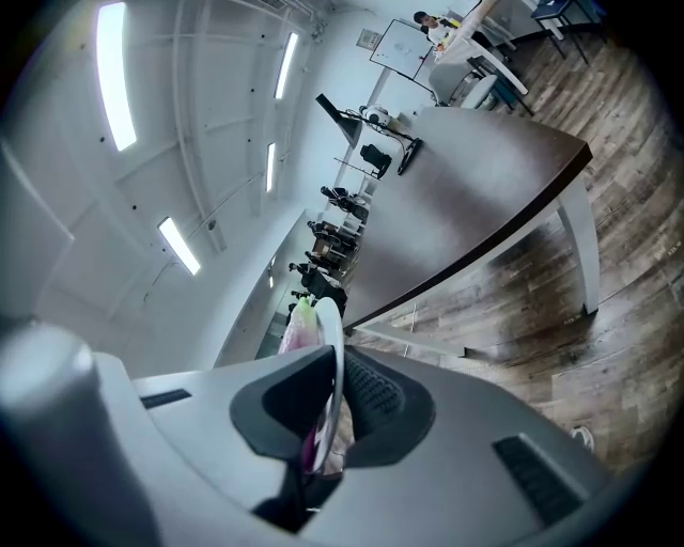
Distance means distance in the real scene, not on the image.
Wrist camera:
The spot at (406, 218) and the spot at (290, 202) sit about 5.59 metres from each other.
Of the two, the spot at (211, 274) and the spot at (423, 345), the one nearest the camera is the spot at (423, 345).
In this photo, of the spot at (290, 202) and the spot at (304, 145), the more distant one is the spot at (290, 202).
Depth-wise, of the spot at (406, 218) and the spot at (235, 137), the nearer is the spot at (406, 218).
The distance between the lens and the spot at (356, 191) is 4.56 metres.
